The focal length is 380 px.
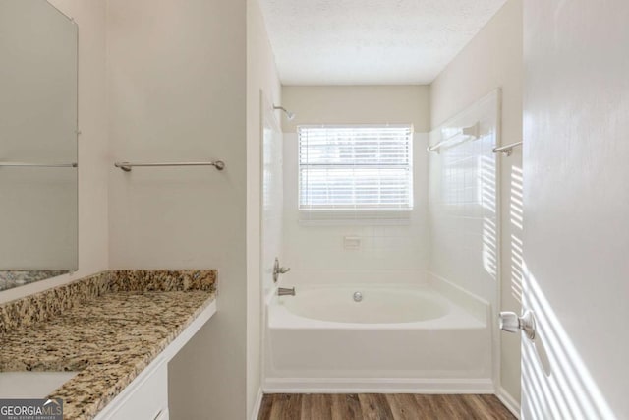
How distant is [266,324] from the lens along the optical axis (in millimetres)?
2447

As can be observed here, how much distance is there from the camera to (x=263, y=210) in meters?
2.31

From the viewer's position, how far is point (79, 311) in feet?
4.69

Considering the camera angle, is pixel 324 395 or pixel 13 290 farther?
pixel 324 395

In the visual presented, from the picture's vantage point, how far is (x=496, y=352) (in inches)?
94.3

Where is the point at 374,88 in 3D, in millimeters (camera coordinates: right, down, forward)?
(583, -1175, 3643)

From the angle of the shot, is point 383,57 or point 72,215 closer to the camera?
point 72,215

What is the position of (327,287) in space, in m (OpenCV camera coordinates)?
(0.12, 0.73, 3.53)

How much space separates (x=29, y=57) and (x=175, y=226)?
85 centimetres

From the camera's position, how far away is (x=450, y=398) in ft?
7.73

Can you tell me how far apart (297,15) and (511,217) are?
179 cm

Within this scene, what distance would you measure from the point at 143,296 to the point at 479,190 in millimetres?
2204

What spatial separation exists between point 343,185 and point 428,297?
1.27m

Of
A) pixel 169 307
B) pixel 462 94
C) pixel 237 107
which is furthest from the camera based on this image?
pixel 462 94

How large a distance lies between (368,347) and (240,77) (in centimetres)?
179

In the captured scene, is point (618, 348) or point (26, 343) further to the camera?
point (26, 343)

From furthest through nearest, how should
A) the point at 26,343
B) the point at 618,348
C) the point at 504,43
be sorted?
1. the point at 504,43
2. the point at 26,343
3. the point at 618,348

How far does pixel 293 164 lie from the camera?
3.65 metres

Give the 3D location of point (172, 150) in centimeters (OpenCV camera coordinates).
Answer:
(-68, -28, 181)

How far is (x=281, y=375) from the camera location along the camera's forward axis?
2.46 meters

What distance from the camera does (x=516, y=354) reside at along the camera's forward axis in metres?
2.17

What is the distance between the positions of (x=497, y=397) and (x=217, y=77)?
8.11 feet

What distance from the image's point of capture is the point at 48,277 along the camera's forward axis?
137 centimetres
